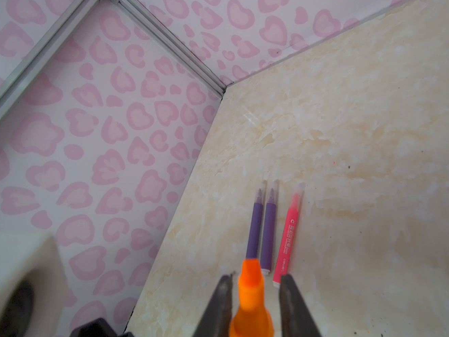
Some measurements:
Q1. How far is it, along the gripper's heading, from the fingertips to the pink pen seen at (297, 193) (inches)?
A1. 9.1 inches

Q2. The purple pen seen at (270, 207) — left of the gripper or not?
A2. no

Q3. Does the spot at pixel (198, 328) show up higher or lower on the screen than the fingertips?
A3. lower

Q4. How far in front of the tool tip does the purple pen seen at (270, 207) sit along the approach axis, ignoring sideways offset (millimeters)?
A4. 231 millimeters

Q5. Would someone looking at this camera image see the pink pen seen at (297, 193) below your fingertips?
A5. no

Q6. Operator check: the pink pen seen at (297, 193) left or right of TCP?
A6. right

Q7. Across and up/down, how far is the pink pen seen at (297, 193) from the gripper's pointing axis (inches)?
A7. right by 2.8 inches, down by 4.6 inches

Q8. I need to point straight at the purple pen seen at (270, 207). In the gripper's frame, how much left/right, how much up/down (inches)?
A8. right by 1.2 inches, down by 5.6 inches

